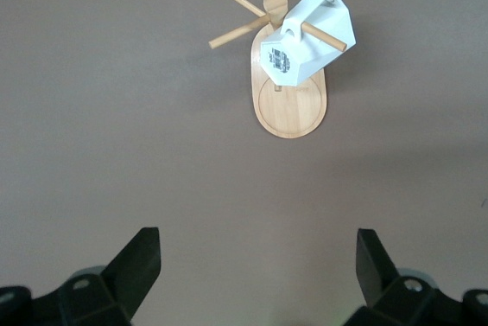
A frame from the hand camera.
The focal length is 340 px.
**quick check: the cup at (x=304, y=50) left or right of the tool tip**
right

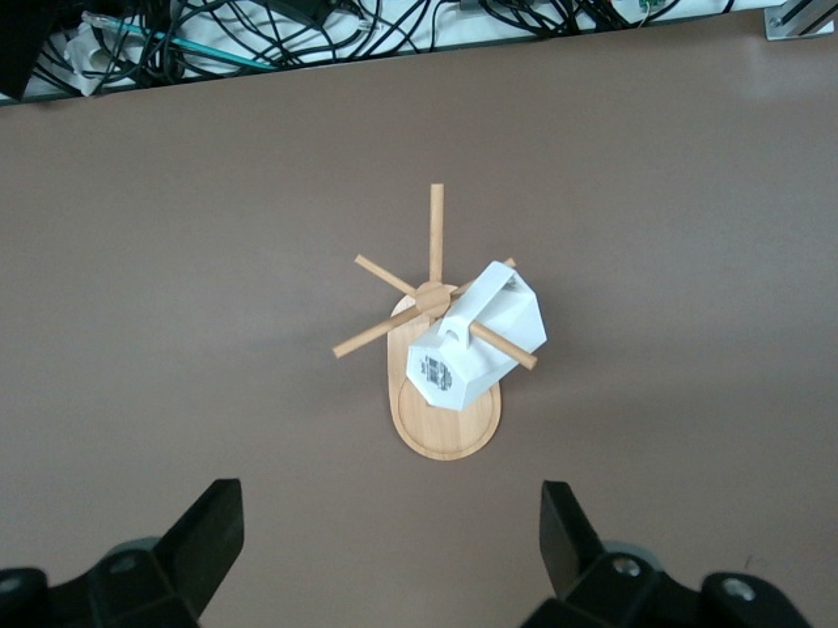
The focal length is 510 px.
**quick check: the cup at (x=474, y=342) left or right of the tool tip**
right

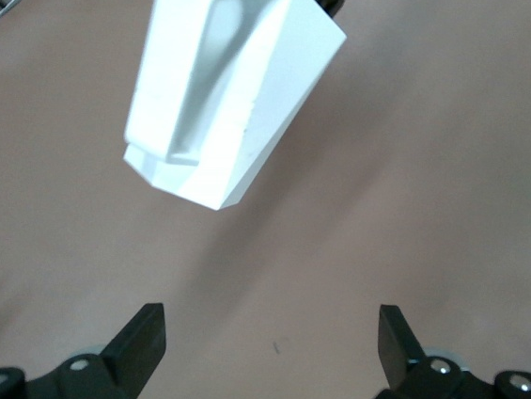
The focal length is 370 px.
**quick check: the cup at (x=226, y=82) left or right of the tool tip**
left

